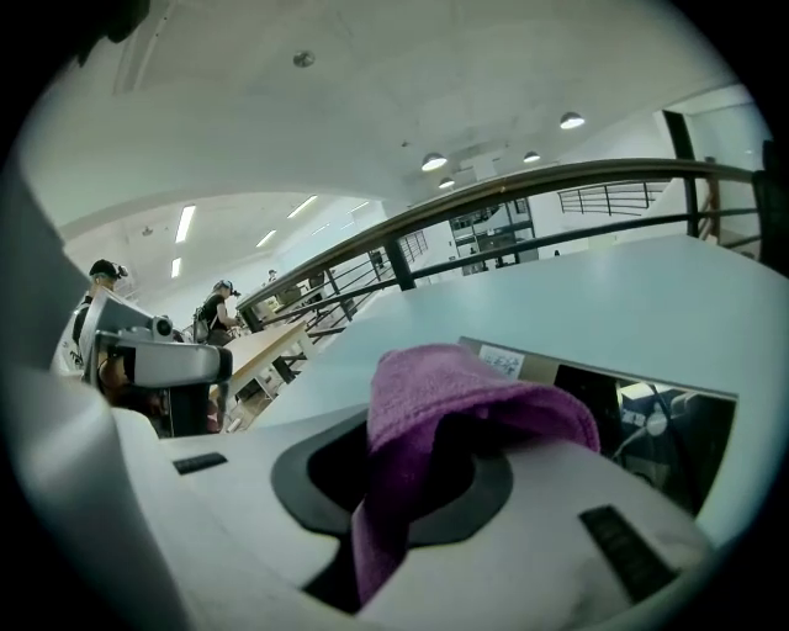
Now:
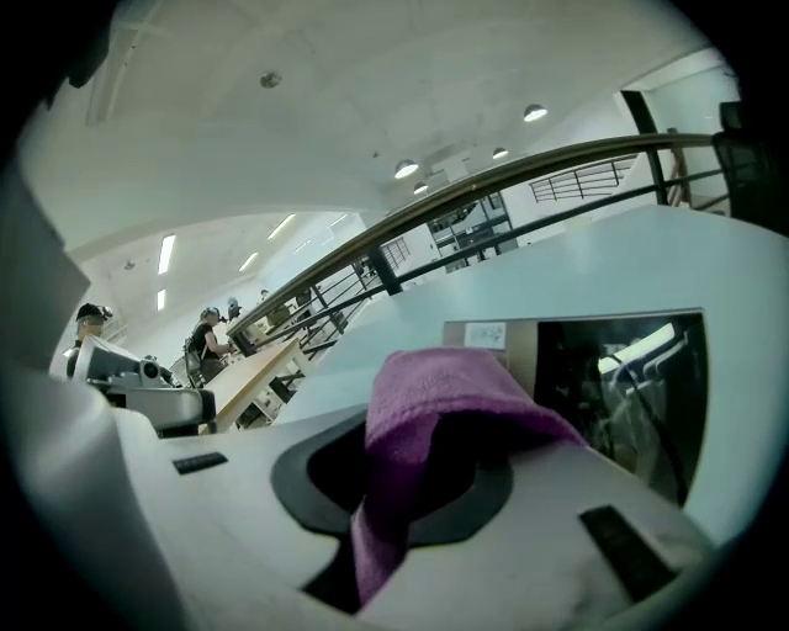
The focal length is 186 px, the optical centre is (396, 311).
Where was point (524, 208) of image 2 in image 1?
[549, 218]
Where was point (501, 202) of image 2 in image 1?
[526, 208]
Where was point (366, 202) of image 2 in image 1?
[390, 191]
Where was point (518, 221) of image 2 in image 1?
[542, 230]
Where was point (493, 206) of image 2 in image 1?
[518, 210]
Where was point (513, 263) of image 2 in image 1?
[530, 275]
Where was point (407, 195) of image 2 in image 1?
[432, 188]
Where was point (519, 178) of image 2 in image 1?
[548, 186]
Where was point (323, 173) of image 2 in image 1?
[349, 158]
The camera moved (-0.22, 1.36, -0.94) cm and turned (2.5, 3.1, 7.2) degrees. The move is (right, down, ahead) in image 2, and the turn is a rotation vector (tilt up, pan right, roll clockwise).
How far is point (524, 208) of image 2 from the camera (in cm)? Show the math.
In image 1: (549, 218)
Lens distortion: too large to triangulate
Depth by eye ≈ 563.8 cm
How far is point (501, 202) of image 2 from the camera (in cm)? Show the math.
In image 1: (526, 208)
Lens distortion: too large to triangulate
Depth by eye ≈ 626.5 cm
